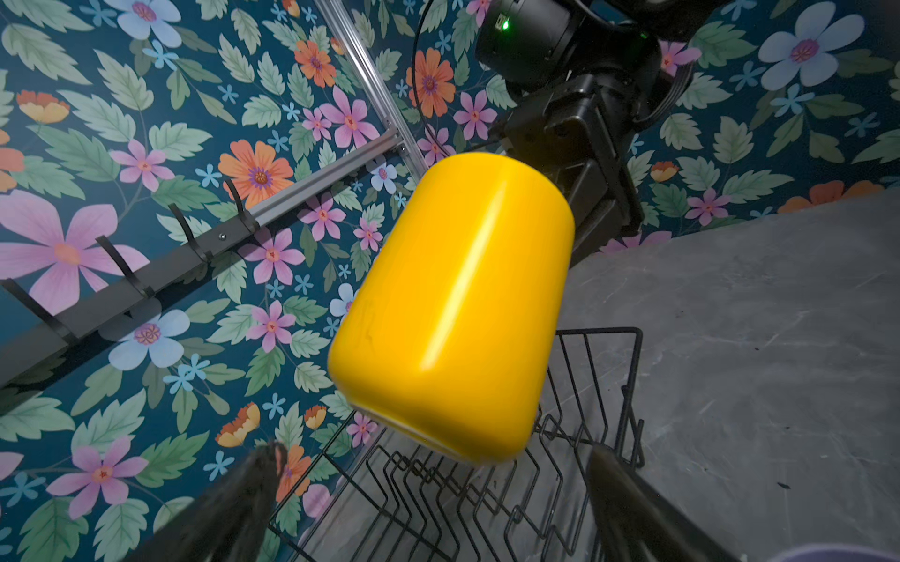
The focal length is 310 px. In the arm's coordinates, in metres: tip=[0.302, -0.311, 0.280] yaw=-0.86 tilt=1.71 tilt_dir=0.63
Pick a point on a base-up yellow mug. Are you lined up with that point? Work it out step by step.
Base-up yellow mug: at (438, 358)
Spot straight below the gripper: (429, 466)
Gap right in the image ≈ 0.018 m
Gap up in the image ≈ 0.008 m
Image right, in the arm's axes = (cos(yaw), sin(yaw)) = (cos(-0.86), sin(-0.86)) = (0.652, -0.758)
Image up, in the arm's axes = (-sin(yaw), cos(yaw)) = (0.758, 0.652)
Move = gap right × image right + gap up × image up = 0.018 × (0.652, -0.758) + 0.008 × (0.758, 0.652) = (0.018, -0.008) m
Goal = tip + move = (0.302, -0.311) + (0.018, -0.008) = (0.320, -0.319) m
Distance to move = √(0.018² + (-0.008)²) = 0.01970 m
Lined up (within 0.02 m)? 0.01970 < 0.02, so yes
